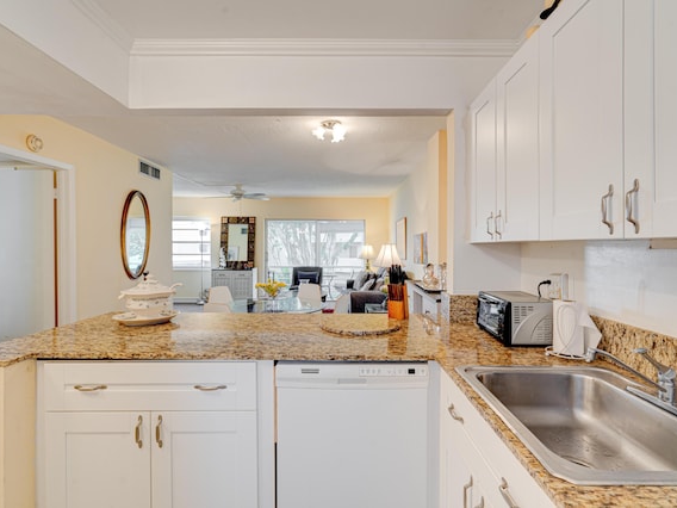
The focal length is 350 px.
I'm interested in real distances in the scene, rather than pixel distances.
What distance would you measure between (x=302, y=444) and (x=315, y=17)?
76.9 inches

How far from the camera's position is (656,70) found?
31.6 inches

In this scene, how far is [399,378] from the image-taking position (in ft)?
4.74

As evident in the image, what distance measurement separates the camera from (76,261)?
3206 mm

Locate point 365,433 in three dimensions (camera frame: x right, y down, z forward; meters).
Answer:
(0.11, 0.74, 1.44)

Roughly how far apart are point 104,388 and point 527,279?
2.09 meters

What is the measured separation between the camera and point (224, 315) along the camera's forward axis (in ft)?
7.43

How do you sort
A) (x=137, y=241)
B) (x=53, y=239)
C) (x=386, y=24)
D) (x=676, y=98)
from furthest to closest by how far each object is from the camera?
(x=137, y=241) > (x=53, y=239) > (x=386, y=24) > (x=676, y=98)

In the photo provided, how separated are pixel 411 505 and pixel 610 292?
1.15 meters

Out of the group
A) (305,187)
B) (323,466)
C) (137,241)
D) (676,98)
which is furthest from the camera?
(305,187)

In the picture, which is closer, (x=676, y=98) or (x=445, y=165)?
(x=676, y=98)

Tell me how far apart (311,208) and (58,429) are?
6.80 m

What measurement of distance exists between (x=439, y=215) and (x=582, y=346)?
216 centimetres

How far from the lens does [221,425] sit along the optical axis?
1.45m

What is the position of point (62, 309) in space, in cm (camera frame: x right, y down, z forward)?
(-242, 49, 309)

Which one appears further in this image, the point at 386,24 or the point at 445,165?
the point at 445,165

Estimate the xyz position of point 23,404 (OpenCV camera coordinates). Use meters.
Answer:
(-1.26, 0.60, 1.41)

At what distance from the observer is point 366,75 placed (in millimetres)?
1943

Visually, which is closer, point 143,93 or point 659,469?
point 659,469

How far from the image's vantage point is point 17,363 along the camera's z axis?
1383 mm

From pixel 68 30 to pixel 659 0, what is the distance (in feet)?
6.89

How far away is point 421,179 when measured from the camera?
4.69m

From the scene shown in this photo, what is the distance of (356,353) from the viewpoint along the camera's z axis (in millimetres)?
1478
